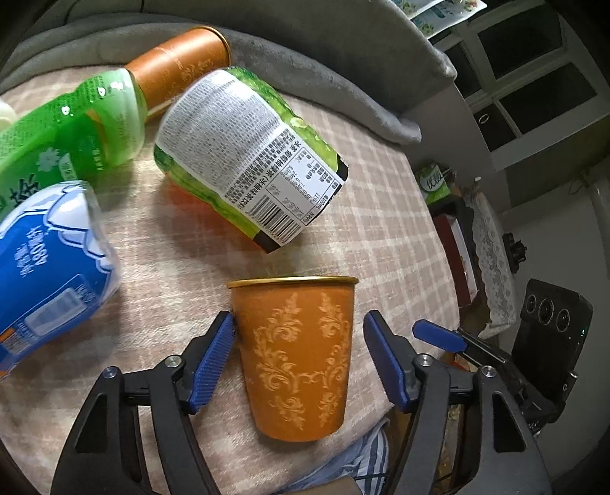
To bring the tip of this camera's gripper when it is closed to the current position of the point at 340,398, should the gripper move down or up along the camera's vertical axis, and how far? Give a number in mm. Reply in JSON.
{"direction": "down", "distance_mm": 40}

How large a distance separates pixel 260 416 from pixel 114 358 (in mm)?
88

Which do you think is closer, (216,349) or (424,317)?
(216,349)

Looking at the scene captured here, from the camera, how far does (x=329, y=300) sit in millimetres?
99

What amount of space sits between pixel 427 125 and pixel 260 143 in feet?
1.684

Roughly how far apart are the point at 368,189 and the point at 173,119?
0.804 ft

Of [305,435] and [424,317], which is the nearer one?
[305,435]

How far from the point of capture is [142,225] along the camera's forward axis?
12.3 centimetres

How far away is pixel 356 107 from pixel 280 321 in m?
0.325

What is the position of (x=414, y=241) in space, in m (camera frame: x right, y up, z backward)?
(0.165, 0.018, -0.310)

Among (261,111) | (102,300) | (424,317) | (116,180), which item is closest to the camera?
(102,300)

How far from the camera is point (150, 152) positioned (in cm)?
13.6

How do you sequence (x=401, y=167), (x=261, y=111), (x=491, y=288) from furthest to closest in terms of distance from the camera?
(x=491, y=288) → (x=401, y=167) → (x=261, y=111)

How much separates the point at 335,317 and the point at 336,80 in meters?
0.298

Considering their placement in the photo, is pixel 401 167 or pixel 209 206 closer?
pixel 209 206

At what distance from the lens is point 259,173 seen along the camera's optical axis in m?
0.103

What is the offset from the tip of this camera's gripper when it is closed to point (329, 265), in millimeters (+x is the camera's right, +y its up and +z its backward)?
(25, 25, -68)

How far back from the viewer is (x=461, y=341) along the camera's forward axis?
169 mm

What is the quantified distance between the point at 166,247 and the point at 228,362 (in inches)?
3.18

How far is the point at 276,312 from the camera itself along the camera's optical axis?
96mm

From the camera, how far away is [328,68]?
0.239 metres

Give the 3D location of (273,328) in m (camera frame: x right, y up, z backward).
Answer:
(-0.011, -0.032, -0.097)

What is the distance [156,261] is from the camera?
12.3 centimetres

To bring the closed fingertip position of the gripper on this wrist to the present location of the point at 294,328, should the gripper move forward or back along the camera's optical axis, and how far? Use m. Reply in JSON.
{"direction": "back", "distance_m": 0.036}

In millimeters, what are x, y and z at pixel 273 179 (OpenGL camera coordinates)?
(-12, 35, -105)

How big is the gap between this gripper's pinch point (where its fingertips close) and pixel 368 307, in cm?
10.4

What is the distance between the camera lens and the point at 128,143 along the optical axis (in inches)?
3.72
